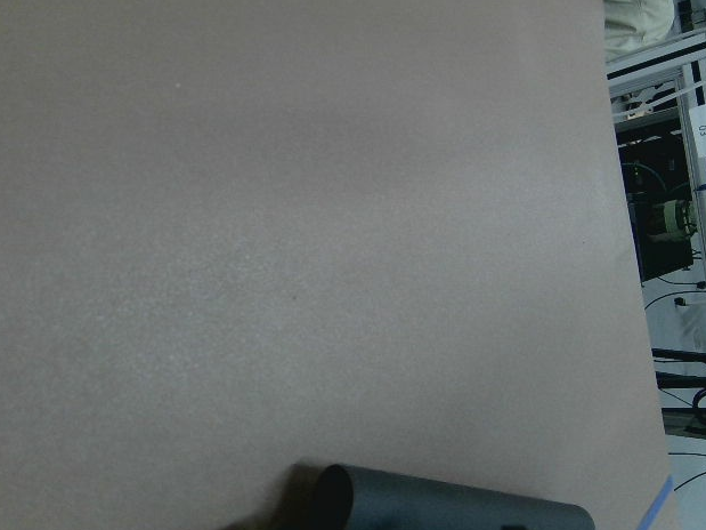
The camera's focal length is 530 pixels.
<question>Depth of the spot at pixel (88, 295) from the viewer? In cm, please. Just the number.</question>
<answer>12.9</answer>
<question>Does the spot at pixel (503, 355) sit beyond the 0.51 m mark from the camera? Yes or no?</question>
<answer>no</answer>
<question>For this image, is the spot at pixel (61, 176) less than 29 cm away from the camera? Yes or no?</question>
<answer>yes</answer>
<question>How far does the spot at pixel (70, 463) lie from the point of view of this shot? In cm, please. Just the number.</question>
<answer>12.3</answer>
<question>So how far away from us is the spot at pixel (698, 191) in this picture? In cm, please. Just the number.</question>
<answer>88.5</answer>
